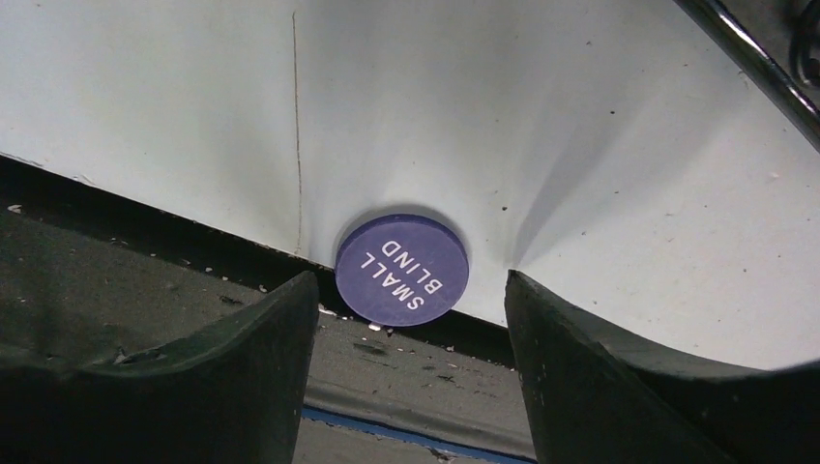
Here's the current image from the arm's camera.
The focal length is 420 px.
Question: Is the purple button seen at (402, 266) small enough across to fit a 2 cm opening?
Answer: no

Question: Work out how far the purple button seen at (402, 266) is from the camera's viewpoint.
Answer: 148 mm

